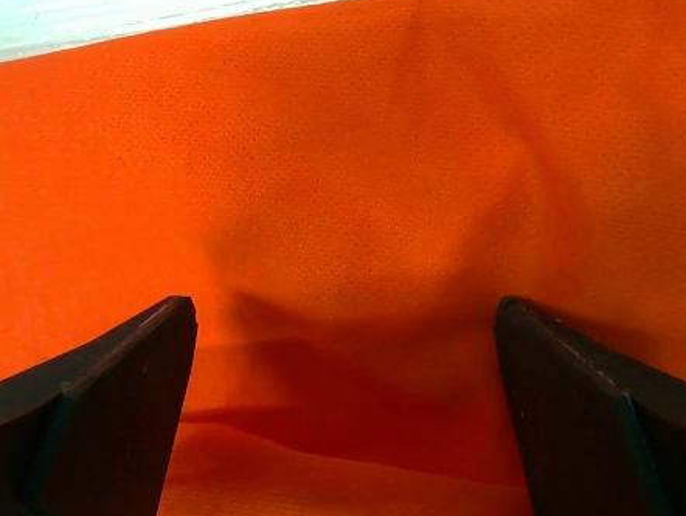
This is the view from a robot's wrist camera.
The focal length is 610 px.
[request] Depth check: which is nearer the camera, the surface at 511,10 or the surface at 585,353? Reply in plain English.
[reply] The surface at 585,353 is closest.
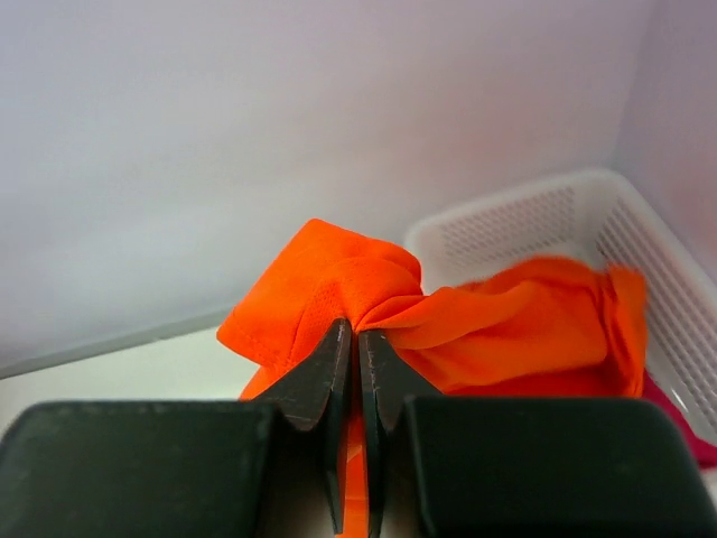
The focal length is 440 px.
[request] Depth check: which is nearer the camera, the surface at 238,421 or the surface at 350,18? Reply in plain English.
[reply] The surface at 238,421 is closest.
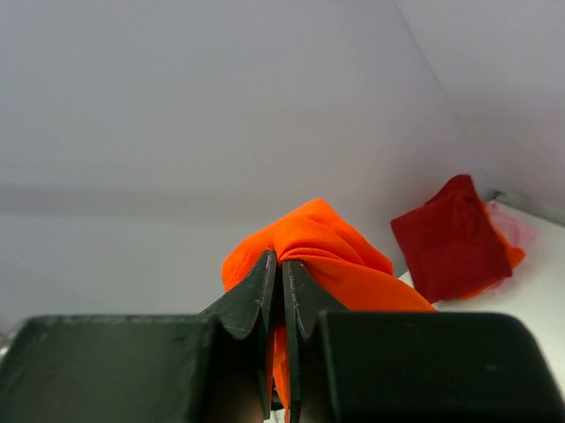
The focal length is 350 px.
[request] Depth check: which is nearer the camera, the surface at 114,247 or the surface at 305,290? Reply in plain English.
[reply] The surface at 305,290 is closest.
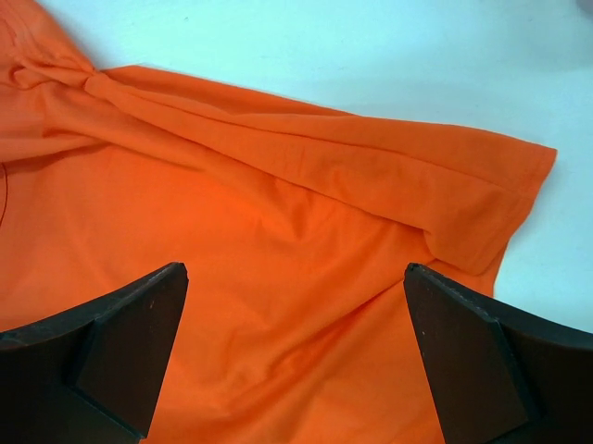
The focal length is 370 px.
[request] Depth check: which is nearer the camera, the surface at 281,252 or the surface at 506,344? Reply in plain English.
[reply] The surface at 506,344 is closest.
